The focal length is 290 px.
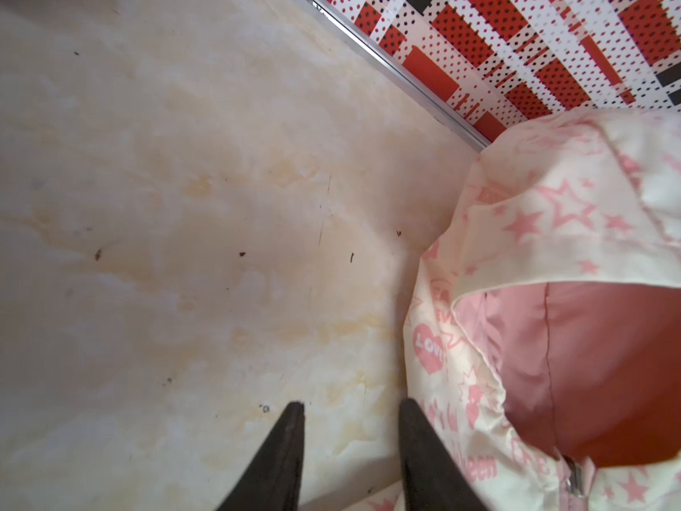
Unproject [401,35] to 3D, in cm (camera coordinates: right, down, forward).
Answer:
(6.2, -21.1, 28.9)

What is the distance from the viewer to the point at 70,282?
122mm

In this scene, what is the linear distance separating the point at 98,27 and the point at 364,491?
0.884ft

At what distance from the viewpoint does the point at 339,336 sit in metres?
0.175

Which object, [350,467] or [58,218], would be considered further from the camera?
[350,467]

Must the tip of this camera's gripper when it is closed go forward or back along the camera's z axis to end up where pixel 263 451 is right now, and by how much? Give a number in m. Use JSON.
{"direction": "back", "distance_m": 0.023}

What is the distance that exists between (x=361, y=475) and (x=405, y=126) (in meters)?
0.245

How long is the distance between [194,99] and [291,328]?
5.26 inches

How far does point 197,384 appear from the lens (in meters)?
0.135

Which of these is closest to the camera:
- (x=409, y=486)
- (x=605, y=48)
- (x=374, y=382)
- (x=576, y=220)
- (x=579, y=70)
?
(x=409, y=486)

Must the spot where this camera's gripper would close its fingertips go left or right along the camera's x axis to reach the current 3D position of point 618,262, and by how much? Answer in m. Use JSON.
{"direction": "right", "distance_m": 0.107}

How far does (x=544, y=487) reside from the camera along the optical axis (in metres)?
0.150

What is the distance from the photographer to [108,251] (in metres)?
0.130

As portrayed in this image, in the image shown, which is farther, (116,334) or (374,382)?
(374,382)

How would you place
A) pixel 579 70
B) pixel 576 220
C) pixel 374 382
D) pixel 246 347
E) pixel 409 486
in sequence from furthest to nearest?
pixel 579 70 > pixel 374 382 > pixel 246 347 > pixel 576 220 > pixel 409 486

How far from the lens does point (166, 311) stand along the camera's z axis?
135mm

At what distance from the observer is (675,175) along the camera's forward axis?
122mm

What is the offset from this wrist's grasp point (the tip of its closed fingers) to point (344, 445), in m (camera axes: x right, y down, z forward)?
(-0.001, 0.049, 0.065)

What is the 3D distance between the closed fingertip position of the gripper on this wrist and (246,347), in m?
0.074

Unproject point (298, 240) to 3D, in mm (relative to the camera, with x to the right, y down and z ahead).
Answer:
(-25, -9, 176)

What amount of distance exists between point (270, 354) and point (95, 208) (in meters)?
0.102

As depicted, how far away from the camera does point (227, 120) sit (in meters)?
0.172

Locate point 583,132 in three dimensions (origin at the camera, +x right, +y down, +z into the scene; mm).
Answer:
(121, -57, 138)

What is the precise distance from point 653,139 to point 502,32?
0.202 meters

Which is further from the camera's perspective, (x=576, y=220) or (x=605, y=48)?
(x=605, y=48)

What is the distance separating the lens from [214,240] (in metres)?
0.153
